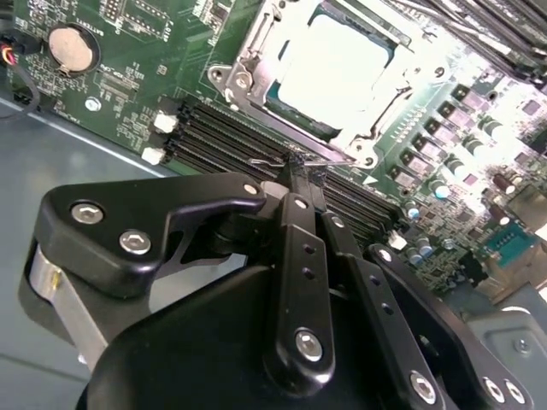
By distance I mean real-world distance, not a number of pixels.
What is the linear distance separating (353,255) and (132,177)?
131mm

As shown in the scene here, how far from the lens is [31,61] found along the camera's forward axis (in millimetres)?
169

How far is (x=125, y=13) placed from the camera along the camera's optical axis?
0.156 metres

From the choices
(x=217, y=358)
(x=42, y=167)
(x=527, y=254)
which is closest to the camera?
(x=217, y=358)

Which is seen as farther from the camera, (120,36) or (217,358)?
(120,36)

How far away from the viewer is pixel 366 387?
68mm

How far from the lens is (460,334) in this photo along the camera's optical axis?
9.1cm

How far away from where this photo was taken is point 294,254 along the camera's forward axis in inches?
3.41

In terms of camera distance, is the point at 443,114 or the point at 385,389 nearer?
the point at 385,389

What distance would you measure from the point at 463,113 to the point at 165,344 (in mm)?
173

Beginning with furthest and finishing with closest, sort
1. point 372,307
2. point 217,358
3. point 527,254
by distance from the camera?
point 527,254, point 372,307, point 217,358

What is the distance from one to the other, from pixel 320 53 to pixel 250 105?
43mm

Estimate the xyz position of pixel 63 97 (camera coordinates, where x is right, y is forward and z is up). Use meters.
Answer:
(-0.111, 0.179, 0.056)

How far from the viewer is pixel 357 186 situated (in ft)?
0.658

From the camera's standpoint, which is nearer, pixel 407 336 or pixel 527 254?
pixel 407 336

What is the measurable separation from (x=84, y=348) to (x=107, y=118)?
0.488ft

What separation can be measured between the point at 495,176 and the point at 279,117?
0.129m

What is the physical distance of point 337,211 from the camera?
0.208 m

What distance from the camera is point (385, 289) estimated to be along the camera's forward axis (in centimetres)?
9.1

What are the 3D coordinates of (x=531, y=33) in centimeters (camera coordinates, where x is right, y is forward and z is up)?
(11.7, 15.2, 7.7)

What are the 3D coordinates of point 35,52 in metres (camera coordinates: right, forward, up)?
(-0.115, 0.162, 0.073)

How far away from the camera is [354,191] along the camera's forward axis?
7.85 inches

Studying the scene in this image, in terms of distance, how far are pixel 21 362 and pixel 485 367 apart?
0.411 ft
